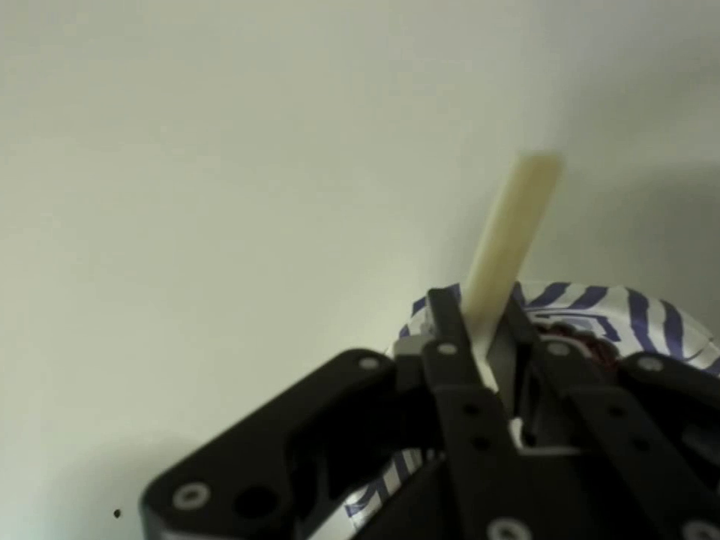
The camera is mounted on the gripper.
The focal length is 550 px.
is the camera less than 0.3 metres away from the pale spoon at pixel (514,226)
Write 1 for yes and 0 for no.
1

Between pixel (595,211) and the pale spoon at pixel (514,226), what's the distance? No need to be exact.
0.07 metres

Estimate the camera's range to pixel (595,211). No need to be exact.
0.20 metres

